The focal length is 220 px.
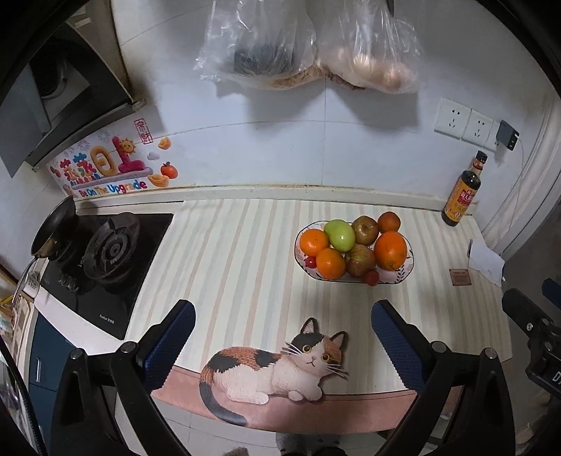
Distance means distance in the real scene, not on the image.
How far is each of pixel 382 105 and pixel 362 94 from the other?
51mm

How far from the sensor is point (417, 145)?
1.322ft

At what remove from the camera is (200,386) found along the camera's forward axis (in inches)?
12.53

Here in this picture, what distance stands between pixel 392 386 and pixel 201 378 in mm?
360

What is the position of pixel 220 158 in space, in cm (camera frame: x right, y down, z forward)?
(-15.9, -20.6, 51.4)

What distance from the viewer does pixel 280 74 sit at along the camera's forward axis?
26.6cm

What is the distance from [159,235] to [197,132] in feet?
1.01

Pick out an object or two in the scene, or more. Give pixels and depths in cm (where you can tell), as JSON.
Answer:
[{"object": "white oval plate", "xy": [408, 266], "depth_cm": 41.5}, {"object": "green apple", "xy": [339, 235], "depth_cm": 39.8}, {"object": "small pan", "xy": [52, 228]}, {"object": "gas stove", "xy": [105, 253], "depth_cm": 49.6}]

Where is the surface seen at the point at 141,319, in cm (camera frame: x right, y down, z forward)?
(-32.9, 19.1, 40.2)

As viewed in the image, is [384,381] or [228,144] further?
[228,144]

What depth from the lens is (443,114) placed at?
31.6cm

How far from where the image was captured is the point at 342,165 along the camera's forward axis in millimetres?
496

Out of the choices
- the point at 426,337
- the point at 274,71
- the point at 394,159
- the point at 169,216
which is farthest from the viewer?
the point at 169,216

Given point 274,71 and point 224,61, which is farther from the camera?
point 274,71

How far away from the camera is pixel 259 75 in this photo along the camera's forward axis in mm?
254

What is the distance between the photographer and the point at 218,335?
38.3cm

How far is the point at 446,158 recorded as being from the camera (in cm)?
40.4

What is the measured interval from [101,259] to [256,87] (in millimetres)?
632
